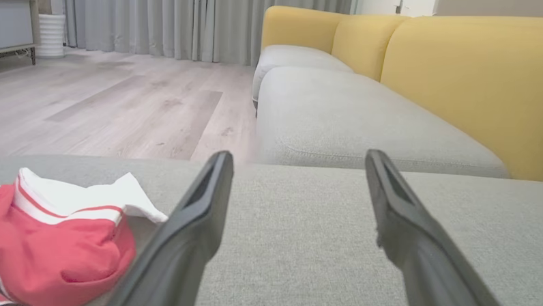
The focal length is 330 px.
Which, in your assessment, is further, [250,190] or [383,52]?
[383,52]

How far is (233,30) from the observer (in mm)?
3626

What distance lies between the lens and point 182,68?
3.18 m

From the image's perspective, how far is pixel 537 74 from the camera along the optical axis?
717 millimetres

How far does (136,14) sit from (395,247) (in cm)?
401.4

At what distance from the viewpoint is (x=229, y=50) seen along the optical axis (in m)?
3.71

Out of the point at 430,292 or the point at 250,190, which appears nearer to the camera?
the point at 430,292

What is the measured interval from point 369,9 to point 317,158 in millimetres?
2724

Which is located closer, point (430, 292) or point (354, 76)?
point (430, 292)

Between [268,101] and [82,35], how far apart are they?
333.8cm

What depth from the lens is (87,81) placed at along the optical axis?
235.3 cm

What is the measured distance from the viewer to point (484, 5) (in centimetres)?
137.2

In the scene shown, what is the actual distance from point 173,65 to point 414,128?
9.443ft

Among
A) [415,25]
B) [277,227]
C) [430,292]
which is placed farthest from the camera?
[415,25]

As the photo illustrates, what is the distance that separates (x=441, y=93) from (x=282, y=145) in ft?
2.36

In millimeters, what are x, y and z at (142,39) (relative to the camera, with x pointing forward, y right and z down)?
(3620, -1377, -1227)

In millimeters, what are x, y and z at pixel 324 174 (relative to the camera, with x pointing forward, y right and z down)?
(494, 79, 31)

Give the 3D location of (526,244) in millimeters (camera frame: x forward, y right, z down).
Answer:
(346, 281, 102)

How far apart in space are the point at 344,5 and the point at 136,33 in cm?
227.4

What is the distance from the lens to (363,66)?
1898mm

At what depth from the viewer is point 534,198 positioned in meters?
0.47

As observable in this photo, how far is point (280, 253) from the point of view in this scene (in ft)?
1.02

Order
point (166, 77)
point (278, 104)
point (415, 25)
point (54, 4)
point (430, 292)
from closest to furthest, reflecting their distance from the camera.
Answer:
point (430, 292) < point (278, 104) < point (415, 25) < point (166, 77) < point (54, 4)
